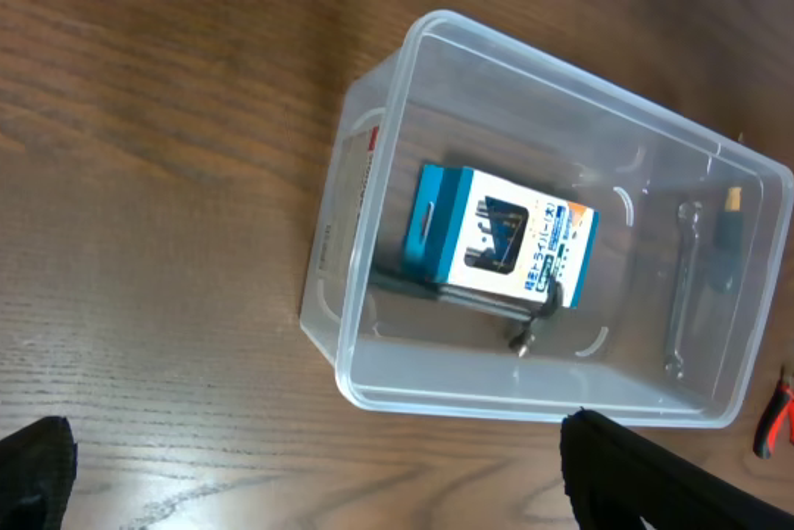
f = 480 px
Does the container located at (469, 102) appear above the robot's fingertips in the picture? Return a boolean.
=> true
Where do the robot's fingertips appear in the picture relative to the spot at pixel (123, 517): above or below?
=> above
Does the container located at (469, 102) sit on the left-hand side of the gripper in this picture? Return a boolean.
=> false
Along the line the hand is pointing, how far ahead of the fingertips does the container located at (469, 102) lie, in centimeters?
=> 26.4 centimeters
